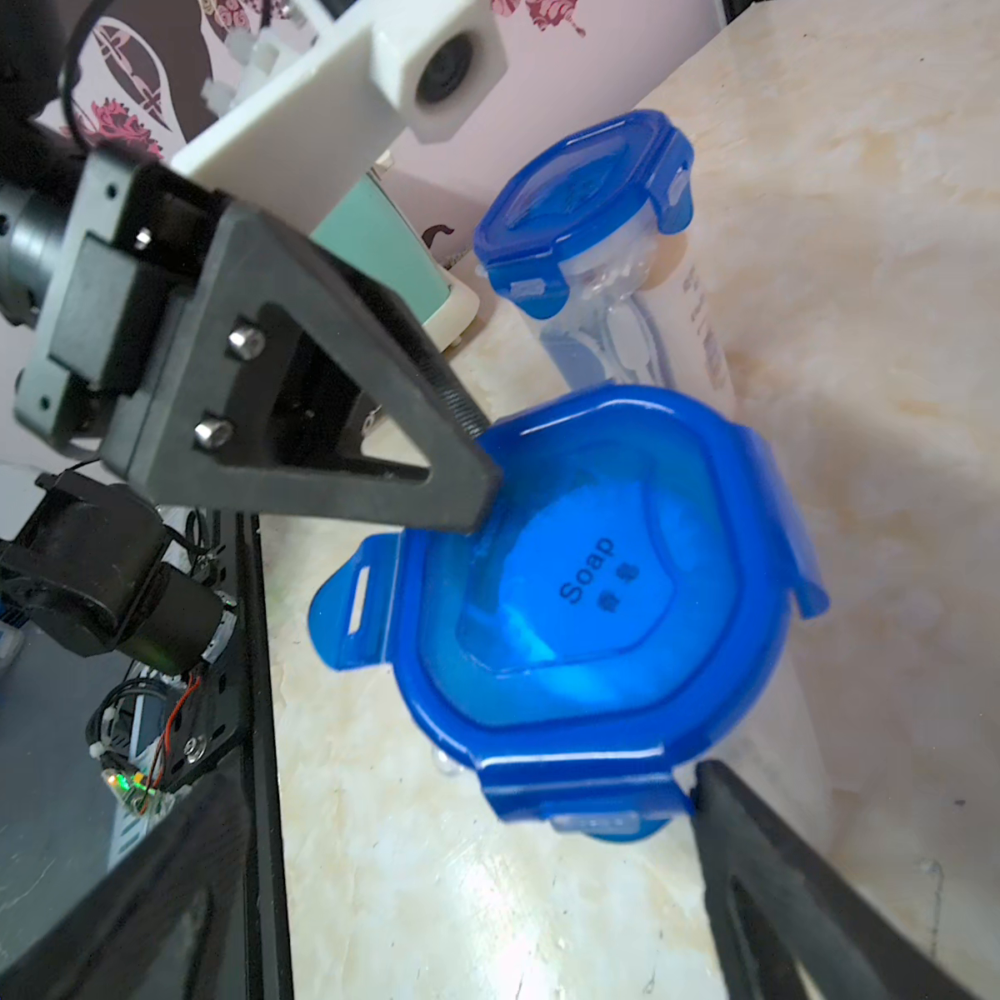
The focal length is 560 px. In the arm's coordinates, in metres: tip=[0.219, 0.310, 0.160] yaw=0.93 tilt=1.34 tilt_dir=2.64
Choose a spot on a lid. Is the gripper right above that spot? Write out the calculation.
Lid: at (622, 168)
Spot straight below the gripper: (484, 812)
Offset right in the picture ≈ 0.069 m
Offset up in the picture ≈ 0.191 m
Picture right, in the arm's axes = (cos(yaw), sin(yaw)) = (cos(0.93), sin(0.93)) = (0.598, 0.802)
Picture up, in the arm's axes = (-sin(yaw), cos(yaw)) = (-0.802, 0.598)
Move = offset right * picture right + offset up * picture up = 0.069 * (0.598, 0.802) + 0.191 * (-0.802, 0.598) = (-0.112, 0.170) m
Goal = tip + move = (0.219, 0.310) + (-0.112, 0.170) = (0.107, 0.480) m
Distance to move = sqrt((-0.112)^2 + 0.170^2) = 0.204 m
Lined up (within 0.02 m)? 0.204 >= 0.02, so no
